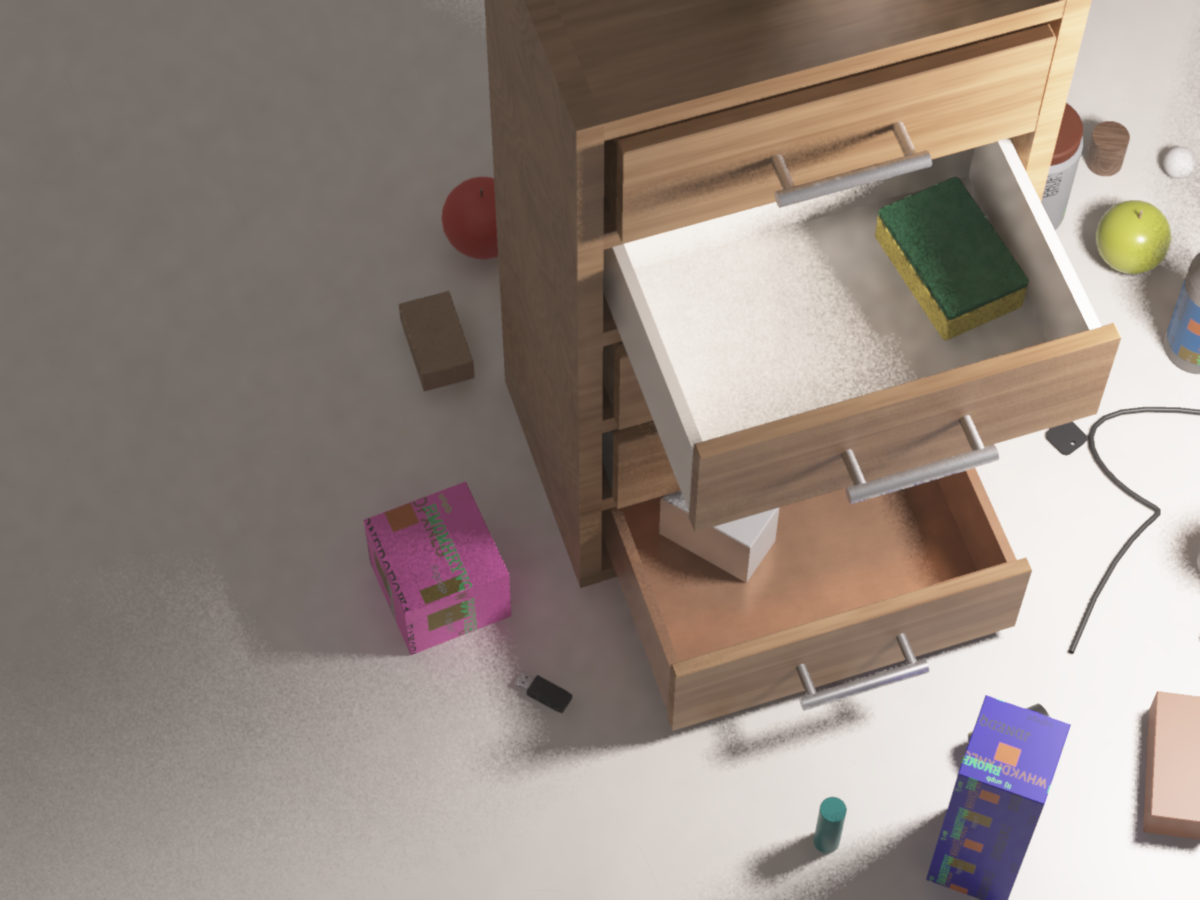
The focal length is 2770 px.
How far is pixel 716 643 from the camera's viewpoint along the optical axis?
7.181 ft

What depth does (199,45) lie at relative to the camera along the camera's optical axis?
2499mm

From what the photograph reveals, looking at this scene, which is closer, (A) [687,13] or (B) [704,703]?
(A) [687,13]

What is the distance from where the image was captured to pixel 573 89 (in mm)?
1700

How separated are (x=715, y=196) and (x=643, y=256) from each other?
0.482 ft

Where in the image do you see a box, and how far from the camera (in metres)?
(438,567), 2.157 metres

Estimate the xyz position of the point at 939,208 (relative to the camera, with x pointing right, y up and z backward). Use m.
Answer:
(0.234, 0.167, -1.909)

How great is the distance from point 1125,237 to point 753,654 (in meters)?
0.536

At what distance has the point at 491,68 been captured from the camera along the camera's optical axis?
1.935m

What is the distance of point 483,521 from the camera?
217.7 centimetres

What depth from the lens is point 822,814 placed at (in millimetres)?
2071

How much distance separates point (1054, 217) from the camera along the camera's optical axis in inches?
93.41

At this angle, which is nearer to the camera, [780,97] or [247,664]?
[780,97]

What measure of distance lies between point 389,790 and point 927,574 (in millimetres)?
462

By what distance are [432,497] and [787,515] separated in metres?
0.291

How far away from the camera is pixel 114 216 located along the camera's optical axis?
2.409 metres

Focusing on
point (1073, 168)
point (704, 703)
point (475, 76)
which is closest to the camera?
point (704, 703)

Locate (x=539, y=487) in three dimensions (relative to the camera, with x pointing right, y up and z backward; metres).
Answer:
(-0.050, -0.031, -2.280)
